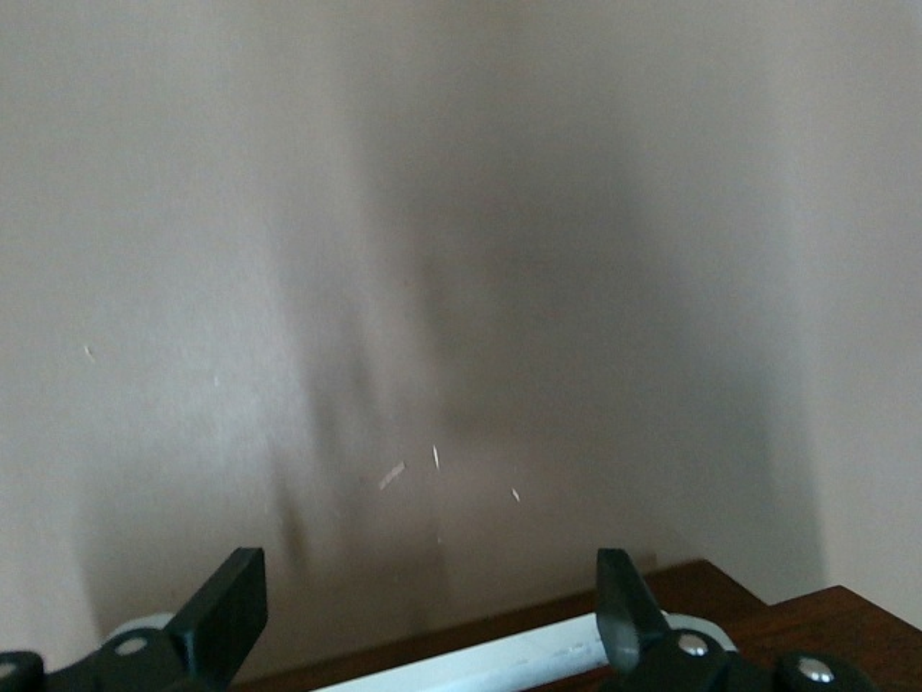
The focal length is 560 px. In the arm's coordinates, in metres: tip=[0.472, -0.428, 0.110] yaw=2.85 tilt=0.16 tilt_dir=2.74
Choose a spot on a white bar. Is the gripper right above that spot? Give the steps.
White bar: pixel (562, 649)
Where the gripper would land: (408, 452)
Error right in the picture ~ 0.046 m
Error up in the picture ~ -0.046 m
Picture right, in the arm's axes = (cos(yaw), sin(yaw)) = (cos(2.85), sin(2.85)) = (-0.958, 0.287)
Picture up, in the arm's axes = (-sin(yaw), cos(yaw)) = (-0.287, -0.958)
Move = error right * picture right + error up * picture up = 0.046 * (-0.958, 0.287) + (-0.046) * (-0.287, -0.958) = (-0.031, 0.057) m
Goal = tip + move = (0.472, -0.428) + (-0.031, 0.057) = (0.441, -0.371) m
Distance to move = sqrt((-0.031)**2 + 0.057**2) = 0.065 m
Lined up (within 0.02 m)? 0.065 >= 0.02, so no
